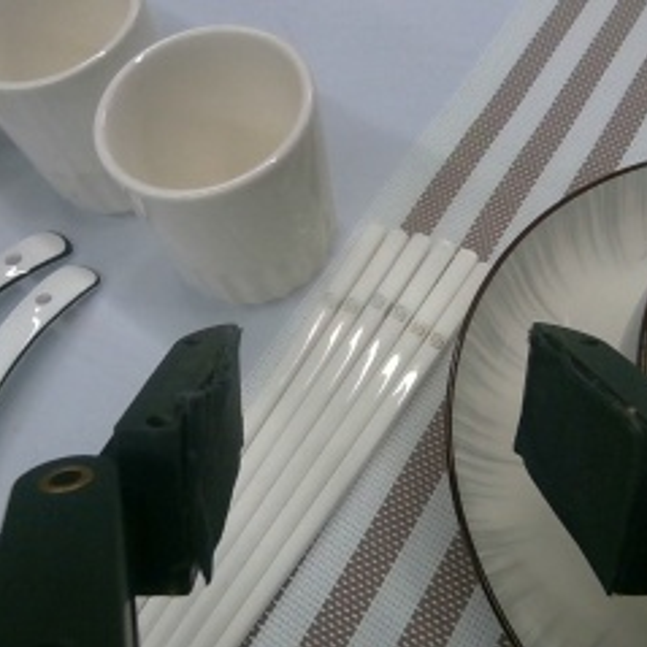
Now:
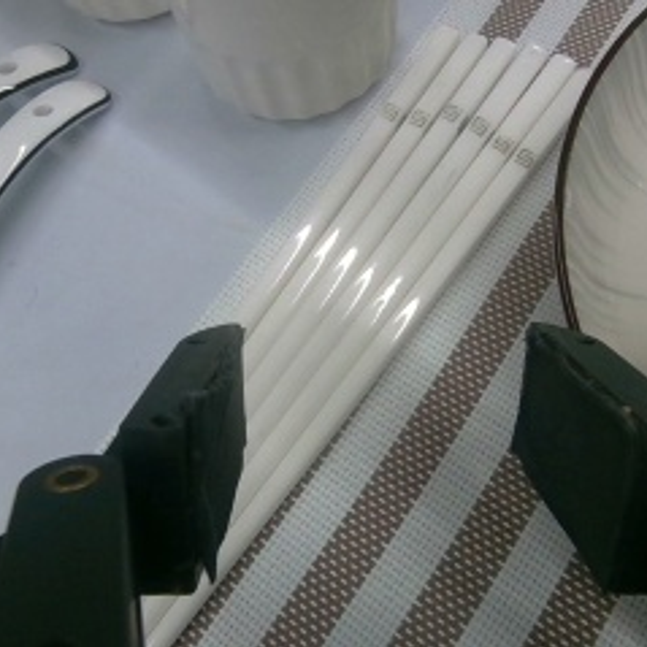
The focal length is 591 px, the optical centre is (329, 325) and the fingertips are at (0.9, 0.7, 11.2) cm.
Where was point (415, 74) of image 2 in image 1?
[349, 264]
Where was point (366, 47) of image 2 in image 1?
[305, 244]
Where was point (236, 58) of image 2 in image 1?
[197, 253]
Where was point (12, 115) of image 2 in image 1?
[20, 300]
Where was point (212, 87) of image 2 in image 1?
[181, 274]
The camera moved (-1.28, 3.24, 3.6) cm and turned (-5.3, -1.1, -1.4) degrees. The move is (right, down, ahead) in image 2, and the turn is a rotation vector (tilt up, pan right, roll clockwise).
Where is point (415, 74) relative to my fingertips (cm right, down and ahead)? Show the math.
In image 1: (349, 264)
Lens distortion: small
Without the rotation = (349, 264) rotated by (5.3, 1.1, 1.4) degrees = (363, 209)
Parallax in y = 209 - 74 = 135 px
Pixels from centre = 209 - 325 = -116 px
Depth = (focal length * move down - pixels from centre * move ahead) / parallax = (591 * 3.24 - (-116) * 3.6) / 135 = (1914.84 - (-417.6)) / 135 = 2332.44 / 135 = 17.3 cm
Right of the camera = (x - centre x) * depth / focal length = (415 - 329) * 17.3 / 591 = 2.5 cm
Down from the camera = (y - centre y) * depth / focal length = (74 - 325) * 17.3 / 591 = -7.3 cm
Offset = (right, down, depth) - fingertips = (2.5, -7.3, 17.3) - (0.9, 0.7, 11.2) = (1.6, -8.0, 6.1) cm
Between the fingers? no
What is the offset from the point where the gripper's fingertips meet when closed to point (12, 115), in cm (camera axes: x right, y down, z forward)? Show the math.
In image 1: (20, 300)
Lens distortion: small
Without the rotation = (20, 300) rotated by (5.3, 1.1, 1.4) degrees = (33, 238)
Parallax in y = 238 - 115 = 123 px
Pixels from centre = 238 - 325 = -87 px
Depth = (focal length * move down - pixels from centre * move ahead) / parallax = (591 * 3.24 - (-87) * 3.6) / 123 = (1914.84 - (-313.2)) / 123 = 2228.04 / 123 = 18.1 cm
Right of the camera ~ -9.9 cm
Down from the camera ~ -6.5 cm
Offset = (right, down, depth) - fingertips = (-9.9, -6.5, 18.1) - (0.9, 0.7, 11.2) = (-10.8, -7.2, 6.9) cm
Between the fingers? no
